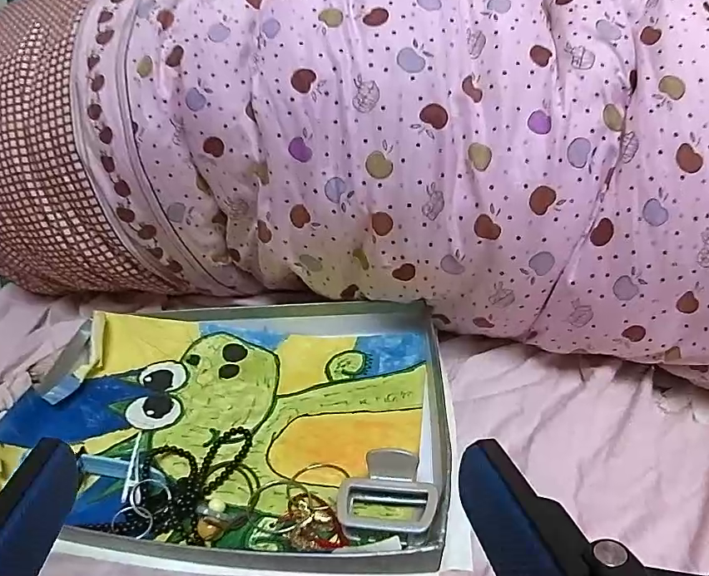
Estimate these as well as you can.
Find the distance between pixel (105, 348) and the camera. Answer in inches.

19 in

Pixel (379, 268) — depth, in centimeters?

41 cm

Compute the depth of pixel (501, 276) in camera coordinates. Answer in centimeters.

37 cm

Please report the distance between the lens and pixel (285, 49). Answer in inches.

14 in

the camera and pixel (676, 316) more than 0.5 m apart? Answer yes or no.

no

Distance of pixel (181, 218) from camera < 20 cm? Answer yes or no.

no

